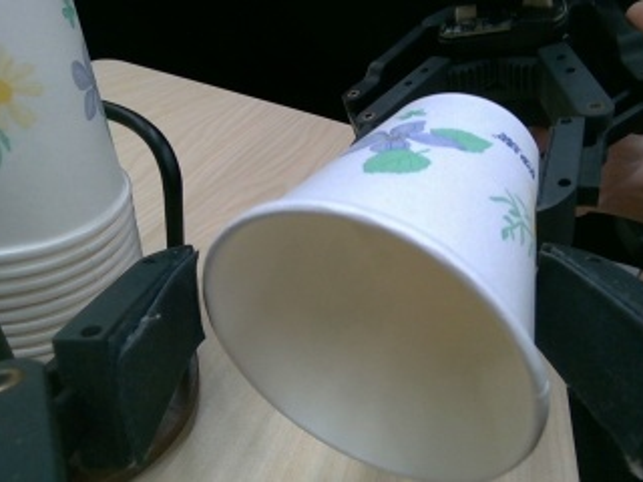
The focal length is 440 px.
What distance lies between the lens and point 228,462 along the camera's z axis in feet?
0.630

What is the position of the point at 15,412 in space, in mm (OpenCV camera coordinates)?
(-42, 23, 59)

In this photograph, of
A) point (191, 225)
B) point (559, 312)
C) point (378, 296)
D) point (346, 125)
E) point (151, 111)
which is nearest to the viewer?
point (378, 296)

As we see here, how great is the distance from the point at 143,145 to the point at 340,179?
397 mm

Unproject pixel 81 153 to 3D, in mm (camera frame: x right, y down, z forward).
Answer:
(-69, -25, 125)

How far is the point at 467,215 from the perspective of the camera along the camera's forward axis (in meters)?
0.063

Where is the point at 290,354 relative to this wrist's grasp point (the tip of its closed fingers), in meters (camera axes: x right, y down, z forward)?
(-0.016, 0.013, -0.033)

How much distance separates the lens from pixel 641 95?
4.86 inches

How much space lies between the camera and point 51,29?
11.0 centimetres

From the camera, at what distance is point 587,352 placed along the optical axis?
81 millimetres

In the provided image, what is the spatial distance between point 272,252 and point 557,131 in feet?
0.284

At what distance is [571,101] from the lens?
0.406 ft

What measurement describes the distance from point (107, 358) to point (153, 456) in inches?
5.62

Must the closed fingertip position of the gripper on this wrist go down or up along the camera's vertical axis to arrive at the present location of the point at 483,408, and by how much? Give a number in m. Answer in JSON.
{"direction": "down", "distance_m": 0.018}

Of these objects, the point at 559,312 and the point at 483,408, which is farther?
the point at 559,312

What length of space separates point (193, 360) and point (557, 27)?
216 mm

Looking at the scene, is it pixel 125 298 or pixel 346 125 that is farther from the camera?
pixel 346 125

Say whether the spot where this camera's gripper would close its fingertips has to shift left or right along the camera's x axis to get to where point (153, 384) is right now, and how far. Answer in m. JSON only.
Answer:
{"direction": "left", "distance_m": 0.042}

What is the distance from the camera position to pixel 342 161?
0.257 feet

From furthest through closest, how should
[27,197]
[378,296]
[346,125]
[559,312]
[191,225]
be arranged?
1. [346,125]
2. [191,225]
3. [27,197]
4. [559,312]
5. [378,296]

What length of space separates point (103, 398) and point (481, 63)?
174mm

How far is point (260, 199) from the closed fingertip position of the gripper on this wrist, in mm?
270

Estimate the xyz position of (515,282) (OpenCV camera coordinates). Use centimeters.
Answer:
(2.8, 0.6, 6.2)

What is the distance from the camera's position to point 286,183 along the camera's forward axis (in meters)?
0.402

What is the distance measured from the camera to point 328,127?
0.531 metres

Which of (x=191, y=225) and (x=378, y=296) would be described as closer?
(x=378, y=296)

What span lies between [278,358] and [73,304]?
90mm
